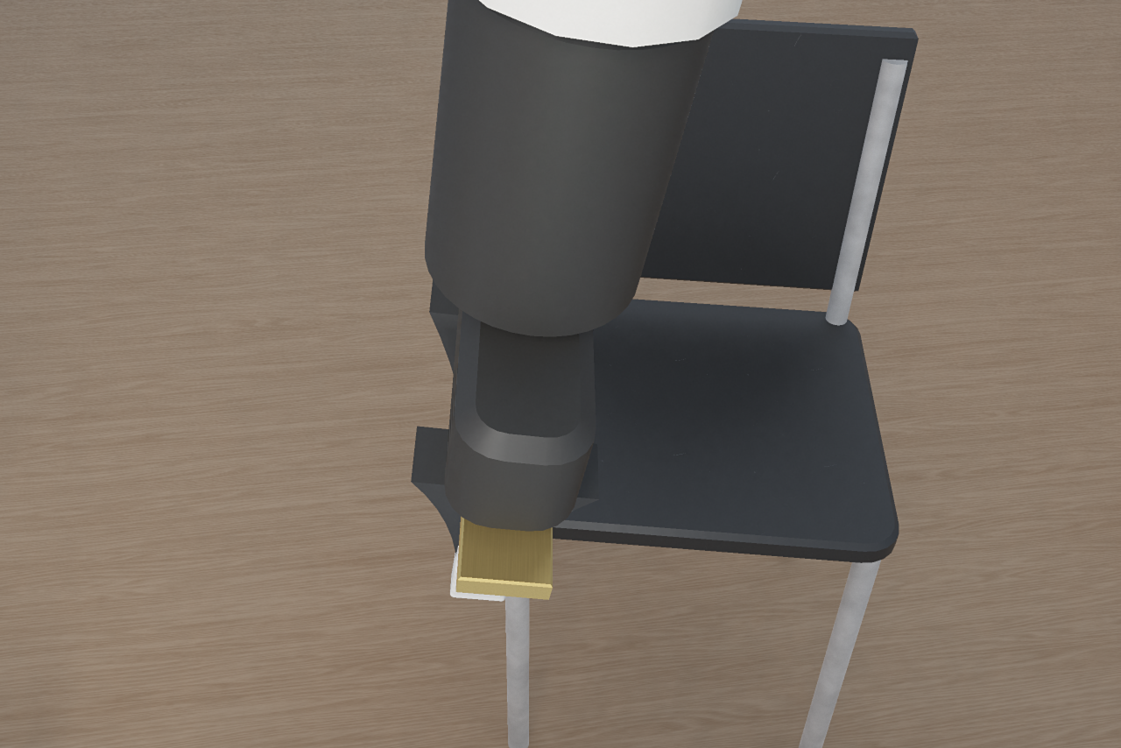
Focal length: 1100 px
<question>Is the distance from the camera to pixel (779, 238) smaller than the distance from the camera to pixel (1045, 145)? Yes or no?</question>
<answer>Yes</answer>
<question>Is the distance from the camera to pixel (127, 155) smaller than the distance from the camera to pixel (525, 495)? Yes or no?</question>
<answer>No</answer>
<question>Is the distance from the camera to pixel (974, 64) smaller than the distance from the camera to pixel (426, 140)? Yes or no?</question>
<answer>No</answer>
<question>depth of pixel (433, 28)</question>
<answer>Approximately 3.30 meters</answer>
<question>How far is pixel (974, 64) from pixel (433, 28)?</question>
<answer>Approximately 1.59 meters</answer>
